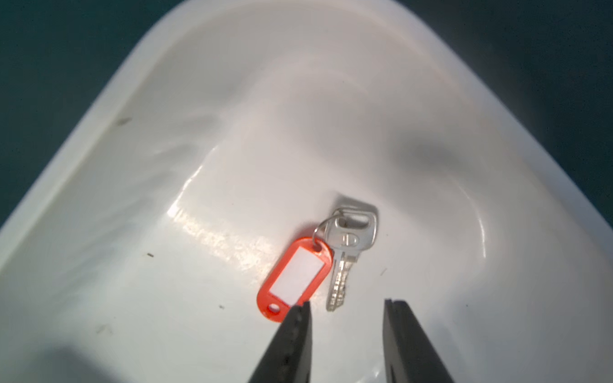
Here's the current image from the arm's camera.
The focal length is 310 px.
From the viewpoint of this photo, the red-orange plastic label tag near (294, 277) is 15.2 centimeters away.
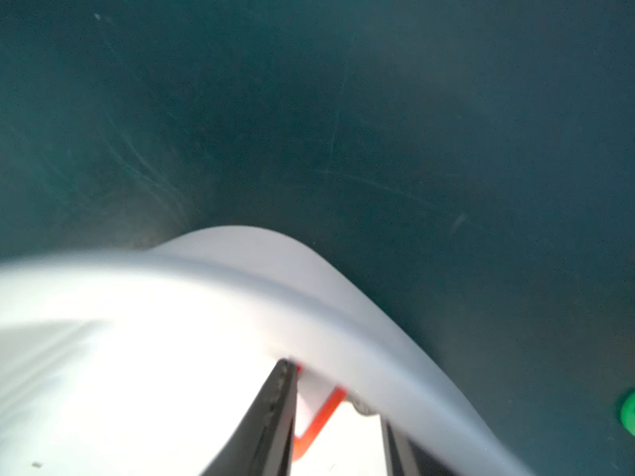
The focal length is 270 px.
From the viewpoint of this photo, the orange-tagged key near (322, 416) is 10.0 centimeters away.
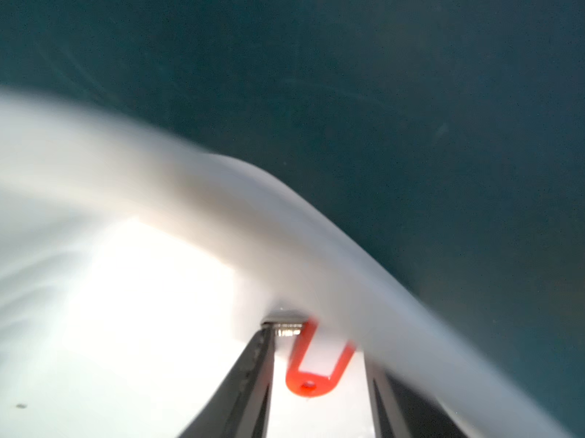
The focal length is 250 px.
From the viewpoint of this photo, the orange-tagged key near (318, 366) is 9.4 centimeters away.
